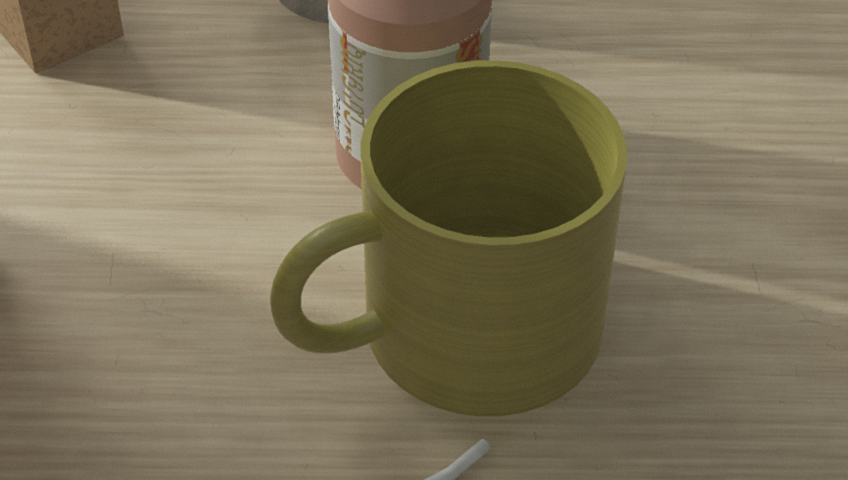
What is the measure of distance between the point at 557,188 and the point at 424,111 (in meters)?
0.058

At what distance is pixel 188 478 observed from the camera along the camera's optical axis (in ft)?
1.681

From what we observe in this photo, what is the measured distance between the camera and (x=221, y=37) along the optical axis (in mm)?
665

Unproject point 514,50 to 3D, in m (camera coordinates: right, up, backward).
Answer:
(0.038, 0.080, -0.660)

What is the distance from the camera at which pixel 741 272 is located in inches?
22.63

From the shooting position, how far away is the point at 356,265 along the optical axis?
0.576 meters

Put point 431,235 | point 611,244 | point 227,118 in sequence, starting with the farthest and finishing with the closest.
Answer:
point 227,118 → point 611,244 → point 431,235

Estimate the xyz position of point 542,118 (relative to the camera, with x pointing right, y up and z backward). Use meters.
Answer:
(0.040, 0.041, -0.533)

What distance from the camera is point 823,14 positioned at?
67.7cm

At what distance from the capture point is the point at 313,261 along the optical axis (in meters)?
0.485

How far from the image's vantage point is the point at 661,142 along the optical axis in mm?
622

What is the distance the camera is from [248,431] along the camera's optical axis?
525mm

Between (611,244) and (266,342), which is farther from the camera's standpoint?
(266,342)

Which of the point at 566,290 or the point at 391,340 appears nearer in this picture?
the point at 566,290

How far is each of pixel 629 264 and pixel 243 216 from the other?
146 mm

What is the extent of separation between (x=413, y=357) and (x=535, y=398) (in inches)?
1.74

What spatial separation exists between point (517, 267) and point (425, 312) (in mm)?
39
